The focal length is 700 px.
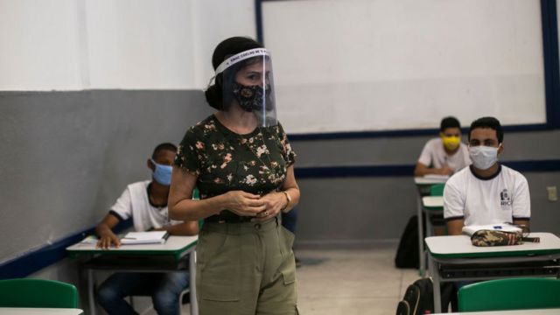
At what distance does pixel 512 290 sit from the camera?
7.73ft

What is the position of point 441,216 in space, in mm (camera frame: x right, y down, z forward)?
(1147, 420, 4973)

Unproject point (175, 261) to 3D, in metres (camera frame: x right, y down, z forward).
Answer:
(-0.55, 0.55, 3.71)

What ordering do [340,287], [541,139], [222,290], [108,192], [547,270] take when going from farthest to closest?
[541,139] → [340,287] → [108,192] → [547,270] → [222,290]

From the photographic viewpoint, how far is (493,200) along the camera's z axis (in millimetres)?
3625

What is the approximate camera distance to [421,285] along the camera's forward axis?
345 centimetres

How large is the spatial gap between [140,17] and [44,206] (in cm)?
186

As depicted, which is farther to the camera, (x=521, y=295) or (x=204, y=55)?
(x=204, y=55)

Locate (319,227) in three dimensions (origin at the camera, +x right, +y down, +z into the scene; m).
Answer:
(0.39, 0.70, 6.93)

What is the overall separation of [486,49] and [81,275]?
436 cm

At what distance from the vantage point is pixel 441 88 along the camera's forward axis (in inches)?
261

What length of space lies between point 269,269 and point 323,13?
4916 mm

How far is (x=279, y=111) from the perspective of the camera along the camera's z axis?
691 cm

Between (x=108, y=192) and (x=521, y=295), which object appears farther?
(x=108, y=192)

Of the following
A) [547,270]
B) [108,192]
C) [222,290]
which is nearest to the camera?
[222,290]

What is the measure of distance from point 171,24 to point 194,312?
2.68 metres

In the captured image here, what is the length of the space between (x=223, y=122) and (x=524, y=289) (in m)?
1.15

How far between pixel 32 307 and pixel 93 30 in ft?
6.80

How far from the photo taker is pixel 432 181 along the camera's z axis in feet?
18.7

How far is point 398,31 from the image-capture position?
666 cm

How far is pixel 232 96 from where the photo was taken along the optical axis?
7.41 ft

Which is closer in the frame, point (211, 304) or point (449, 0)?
point (211, 304)

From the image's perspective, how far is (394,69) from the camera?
22.0 ft
